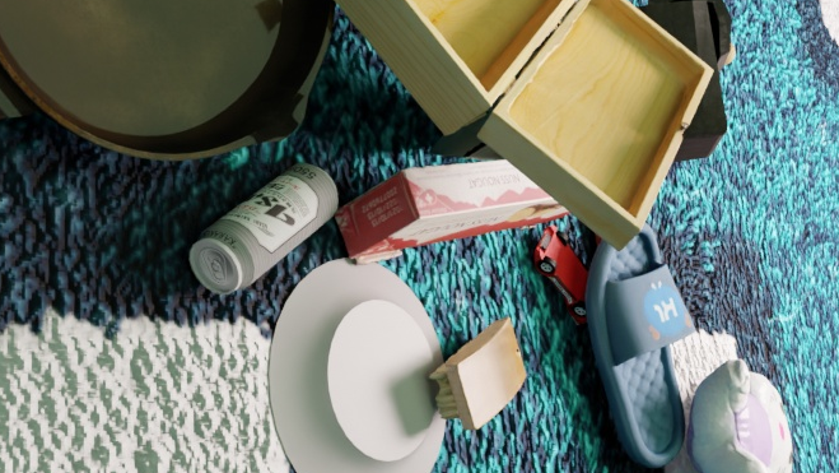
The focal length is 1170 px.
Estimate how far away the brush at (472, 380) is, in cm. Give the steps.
Opposite edges: (439, 413), (519, 347)
Actual size across the line of sight ≈ 7.7 cm
Size in the image = √((519 − 439)² + (413 − 347)²) = 104 px
Depth = focal length × actual size / size in the image = 1170 × 7.7 / 104 = 86.6 cm
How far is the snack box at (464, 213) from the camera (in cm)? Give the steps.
Opposite edges: (348, 256), (565, 208)
Actual size across the line of sight ≈ 17.5 cm
Size in the image = √((565 − 348)² + (256 − 208)²) = 222 px
Depth = focal length × actual size / size in the image = 1170 × 17.5 / 222 = 92.2 cm
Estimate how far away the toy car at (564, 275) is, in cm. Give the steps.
Opposite edges: (534, 247), (586, 317)
Actual size across the line of sight ≈ 7.6 cm
Size in the image = √((586 − 534)² + (317 − 247)²) = 87 px
Depth = focal length × actual size / size in the image = 1170 × 7.6 / 87 = 102.2 cm
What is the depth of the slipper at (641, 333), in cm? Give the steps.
Opposite edges: (601, 241), (668, 464)
Actual size across the line of sight ≈ 20.1 cm
Size in the image = √((668 − 601)² + (464 − 241)²) = 233 px
Depth = focal length × actual size / size in the image = 1170 × 20.1 / 233 = 100.9 cm
